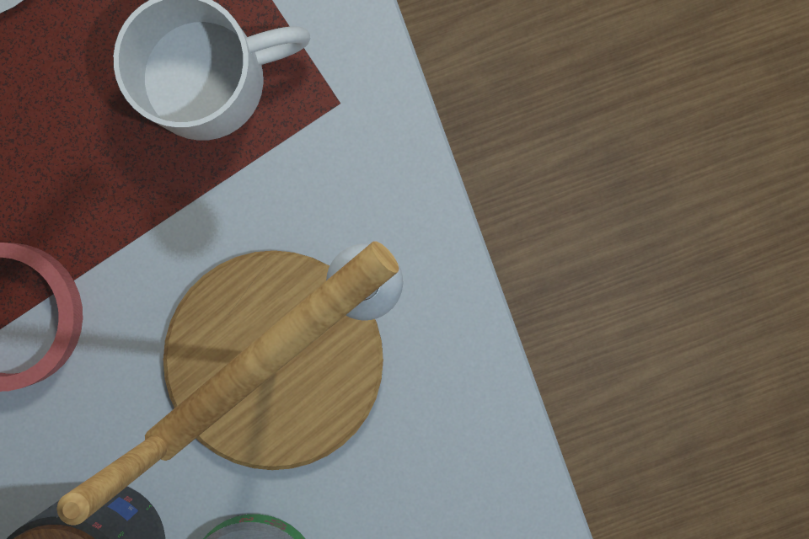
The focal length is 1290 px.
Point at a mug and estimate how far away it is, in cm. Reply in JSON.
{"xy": [196, 66], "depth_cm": 84.0}
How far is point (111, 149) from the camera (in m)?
0.844
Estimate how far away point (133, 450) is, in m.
0.406
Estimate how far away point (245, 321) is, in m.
0.832
